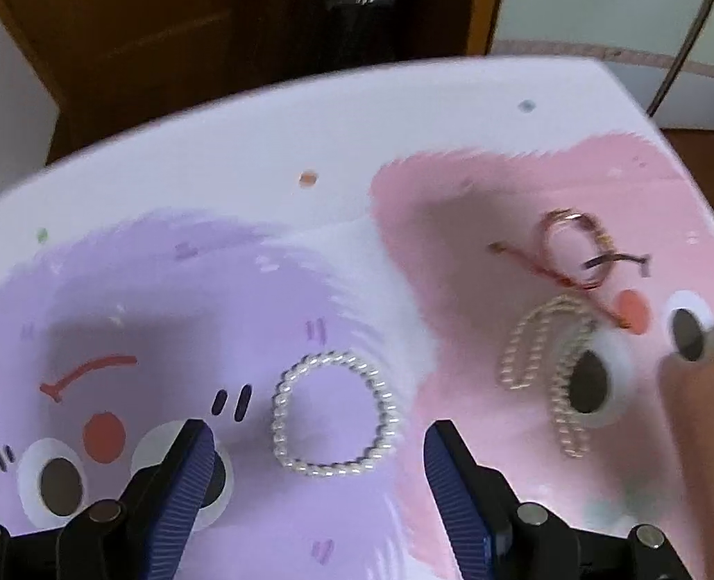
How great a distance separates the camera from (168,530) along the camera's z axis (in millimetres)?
70

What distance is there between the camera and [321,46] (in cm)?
107.7

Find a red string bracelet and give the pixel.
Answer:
[570,247]

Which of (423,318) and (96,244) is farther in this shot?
(96,244)

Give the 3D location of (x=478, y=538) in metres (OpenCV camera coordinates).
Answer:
(0.024, 0.045, 0.068)

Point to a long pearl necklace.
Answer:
(561,395)

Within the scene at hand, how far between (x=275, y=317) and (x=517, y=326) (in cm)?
15.2

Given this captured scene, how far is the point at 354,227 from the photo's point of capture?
0.285 metres

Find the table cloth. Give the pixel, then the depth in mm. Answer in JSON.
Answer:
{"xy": [191, 309], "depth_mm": 260}

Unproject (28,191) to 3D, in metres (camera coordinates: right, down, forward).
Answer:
(-0.307, -0.101, 0.310)

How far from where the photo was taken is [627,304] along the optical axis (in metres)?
0.264

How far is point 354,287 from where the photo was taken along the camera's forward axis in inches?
10.49

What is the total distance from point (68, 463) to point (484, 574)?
268mm

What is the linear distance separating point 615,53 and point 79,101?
1.815m

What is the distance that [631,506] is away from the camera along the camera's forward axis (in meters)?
0.206

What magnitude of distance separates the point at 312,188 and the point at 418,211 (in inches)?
3.01

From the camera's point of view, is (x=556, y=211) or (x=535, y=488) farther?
(x=556, y=211)

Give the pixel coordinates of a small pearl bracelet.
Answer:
(335,415)

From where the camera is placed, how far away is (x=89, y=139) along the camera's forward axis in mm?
1296

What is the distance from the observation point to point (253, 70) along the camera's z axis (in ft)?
4.653

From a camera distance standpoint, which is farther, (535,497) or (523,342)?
(523,342)
